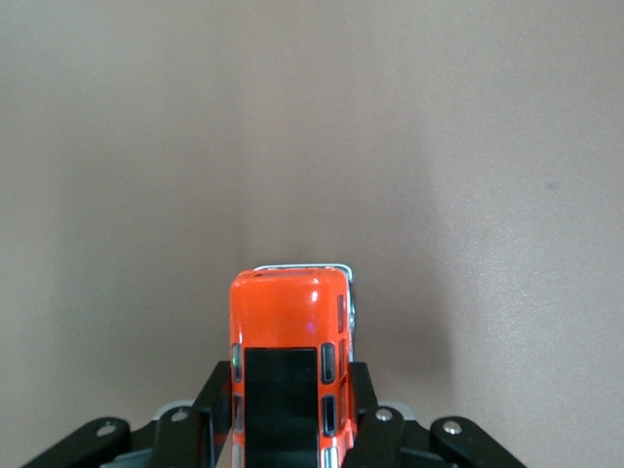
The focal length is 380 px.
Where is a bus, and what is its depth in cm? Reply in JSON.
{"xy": [291, 311], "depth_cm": 13.3}
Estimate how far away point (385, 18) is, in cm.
19.1
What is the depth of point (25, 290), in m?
0.24
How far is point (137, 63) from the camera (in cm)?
22.8
